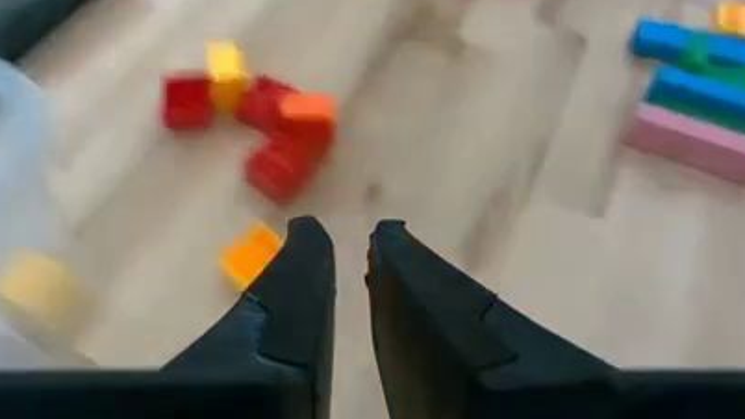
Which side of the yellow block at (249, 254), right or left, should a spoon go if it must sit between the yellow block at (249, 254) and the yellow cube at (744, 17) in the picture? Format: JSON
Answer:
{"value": "right"}
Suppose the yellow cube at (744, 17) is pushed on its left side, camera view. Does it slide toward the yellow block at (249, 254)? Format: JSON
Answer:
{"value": "no"}
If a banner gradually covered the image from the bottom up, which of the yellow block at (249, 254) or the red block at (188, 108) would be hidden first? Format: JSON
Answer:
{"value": "the yellow block"}
